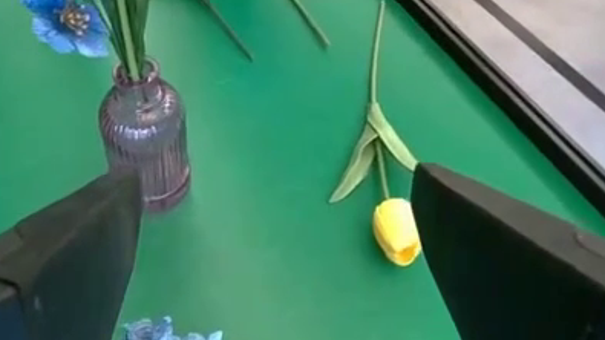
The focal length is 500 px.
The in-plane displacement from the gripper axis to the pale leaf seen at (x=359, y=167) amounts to 3.8 inches right and 5.7 inches down.
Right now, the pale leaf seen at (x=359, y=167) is 13.1 inches from the gripper tips.
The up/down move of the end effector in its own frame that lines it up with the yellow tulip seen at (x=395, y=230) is 6.1 inches down.
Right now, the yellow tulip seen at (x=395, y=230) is 11.1 inches from the gripper tips.
